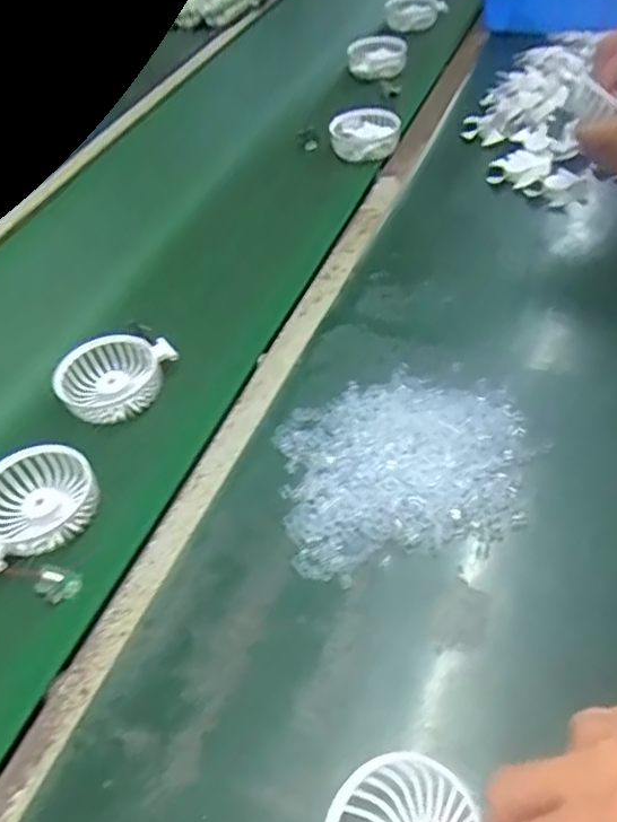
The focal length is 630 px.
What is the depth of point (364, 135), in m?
0.807
